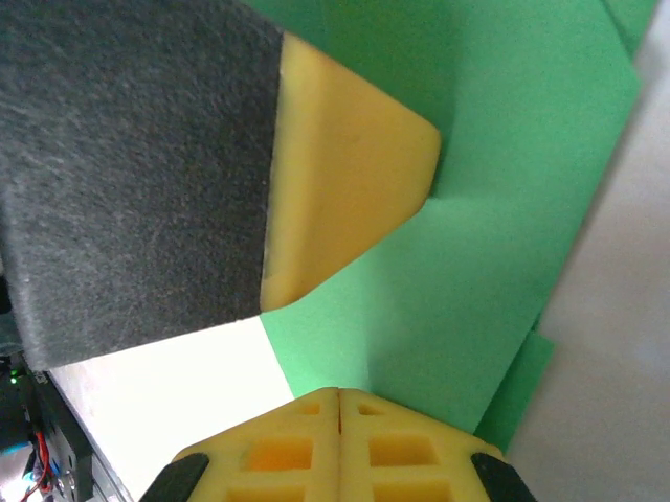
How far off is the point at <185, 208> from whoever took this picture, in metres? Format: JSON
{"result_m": 0.046}
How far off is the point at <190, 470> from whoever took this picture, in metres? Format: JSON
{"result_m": 0.060}
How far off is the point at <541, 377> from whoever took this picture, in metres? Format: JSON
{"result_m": 0.072}
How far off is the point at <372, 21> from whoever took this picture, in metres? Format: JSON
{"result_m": 0.080}
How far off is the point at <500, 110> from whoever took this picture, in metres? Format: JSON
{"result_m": 0.069}
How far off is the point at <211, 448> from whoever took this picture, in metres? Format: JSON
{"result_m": 0.066}
